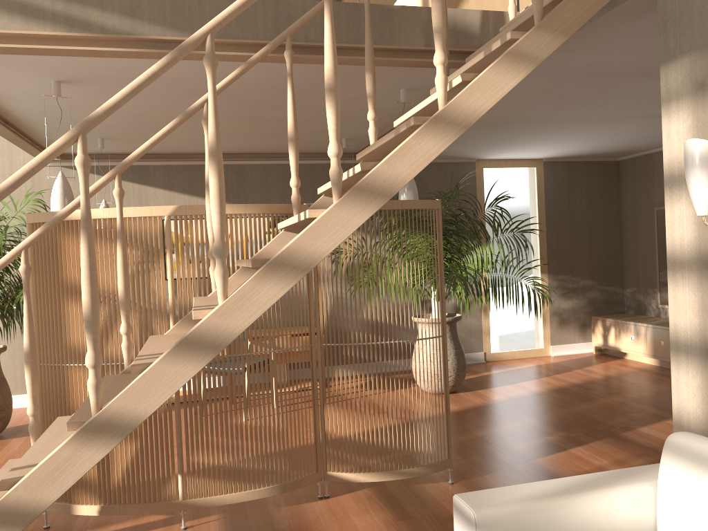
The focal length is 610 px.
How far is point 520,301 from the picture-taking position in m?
7.41

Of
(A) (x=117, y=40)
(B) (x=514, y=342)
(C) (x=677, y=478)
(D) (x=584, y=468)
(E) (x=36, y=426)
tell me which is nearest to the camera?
(C) (x=677, y=478)

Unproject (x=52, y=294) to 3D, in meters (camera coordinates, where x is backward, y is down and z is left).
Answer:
(-3.12, 0.15, 1.53)

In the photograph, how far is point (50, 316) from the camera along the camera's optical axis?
313cm

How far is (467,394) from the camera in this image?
5.71m

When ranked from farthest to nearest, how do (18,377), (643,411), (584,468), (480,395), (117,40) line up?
(18,377) → (480,395) → (643,411) → (584,468) → (117,40)

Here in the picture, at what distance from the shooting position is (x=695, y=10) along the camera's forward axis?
231cm

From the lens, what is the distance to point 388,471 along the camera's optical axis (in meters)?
3.38

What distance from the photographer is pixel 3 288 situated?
5.16 meters

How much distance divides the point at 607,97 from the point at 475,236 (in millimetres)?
1656

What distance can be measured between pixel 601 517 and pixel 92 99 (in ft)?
12.7

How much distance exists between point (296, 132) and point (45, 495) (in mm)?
1927

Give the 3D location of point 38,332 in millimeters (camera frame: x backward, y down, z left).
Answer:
(-3171, 349, 1633)

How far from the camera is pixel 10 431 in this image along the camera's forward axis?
516cm

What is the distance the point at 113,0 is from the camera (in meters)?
2.99

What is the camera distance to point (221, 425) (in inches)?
124

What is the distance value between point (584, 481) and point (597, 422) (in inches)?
113

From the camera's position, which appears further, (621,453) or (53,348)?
(621,453)

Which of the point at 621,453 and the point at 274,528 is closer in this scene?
the point at 274,528

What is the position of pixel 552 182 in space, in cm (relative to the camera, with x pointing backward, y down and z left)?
(-749, -102, -243)

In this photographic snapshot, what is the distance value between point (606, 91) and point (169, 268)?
10.4 feet

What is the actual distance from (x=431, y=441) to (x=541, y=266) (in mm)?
3762

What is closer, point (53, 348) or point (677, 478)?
point (677, 478)
